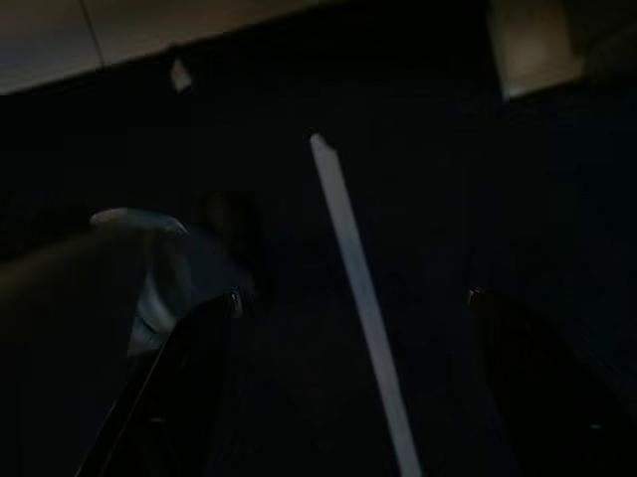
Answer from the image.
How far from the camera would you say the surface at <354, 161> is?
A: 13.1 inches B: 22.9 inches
B
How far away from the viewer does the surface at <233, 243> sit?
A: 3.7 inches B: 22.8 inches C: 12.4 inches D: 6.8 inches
B
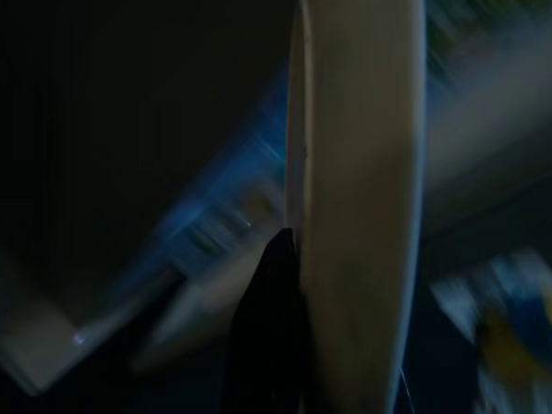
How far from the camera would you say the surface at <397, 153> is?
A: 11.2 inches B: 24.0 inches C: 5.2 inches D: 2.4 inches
D
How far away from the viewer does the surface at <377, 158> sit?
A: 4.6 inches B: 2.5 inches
B
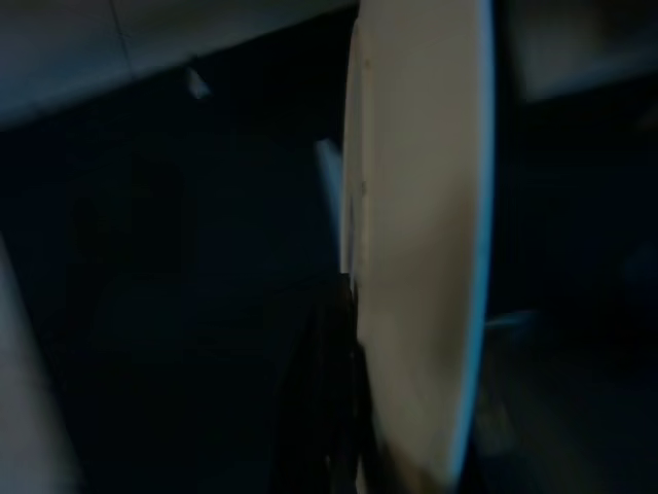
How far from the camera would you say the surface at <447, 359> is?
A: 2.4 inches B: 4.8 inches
A
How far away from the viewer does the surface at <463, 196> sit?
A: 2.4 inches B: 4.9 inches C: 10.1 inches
A
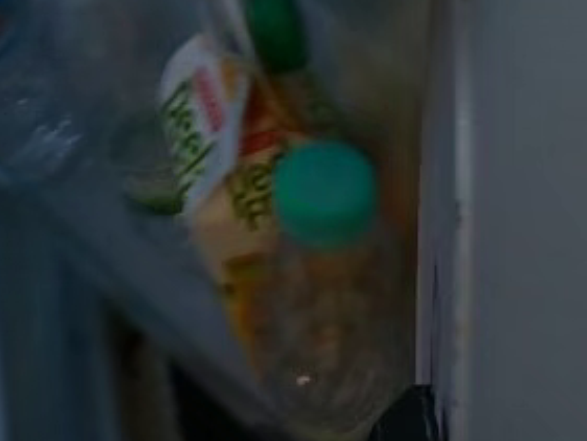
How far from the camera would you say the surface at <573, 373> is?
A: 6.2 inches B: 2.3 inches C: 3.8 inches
B
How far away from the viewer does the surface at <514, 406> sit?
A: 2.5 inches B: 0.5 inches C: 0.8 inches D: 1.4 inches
A
